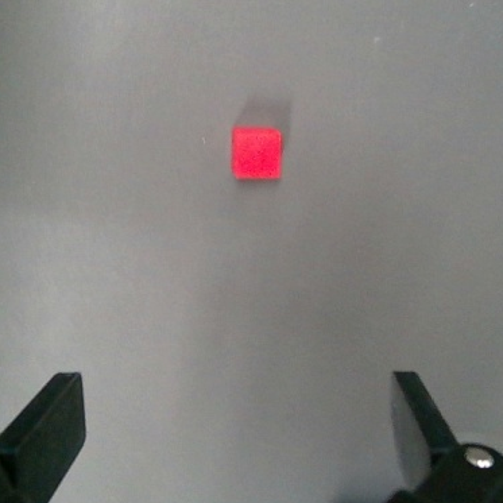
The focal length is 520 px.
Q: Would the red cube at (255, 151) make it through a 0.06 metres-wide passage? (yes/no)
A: Yes.
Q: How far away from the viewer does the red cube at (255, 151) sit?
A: I'd estimate 41.3 centimetres.
